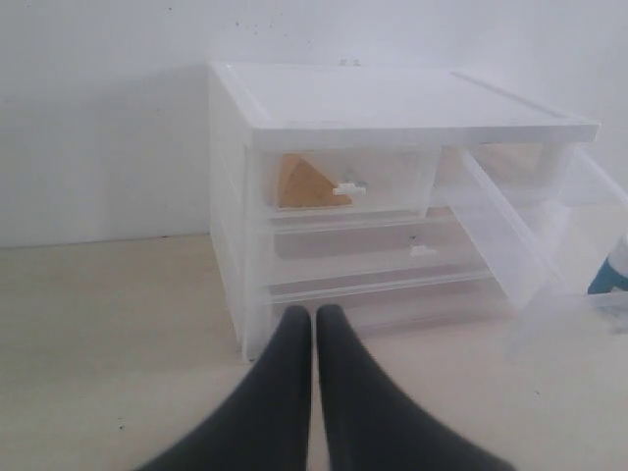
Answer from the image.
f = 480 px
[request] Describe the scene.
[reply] A white cabinet with clear-looking drawers stands on a pale wood-toned surface against a white wall. A brown, angular object is visible inside the upper part of the cabinet, and a blue and white item sits at the right edge. Dark gripper fingers reach in from the bottom of the view.
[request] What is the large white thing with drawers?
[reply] Cabinet
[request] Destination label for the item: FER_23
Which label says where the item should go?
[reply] The item should go to FER_23.
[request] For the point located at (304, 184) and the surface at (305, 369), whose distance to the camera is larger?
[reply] point located at (304, 184)
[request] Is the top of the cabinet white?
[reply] Yes, the top of the cabinet is white.
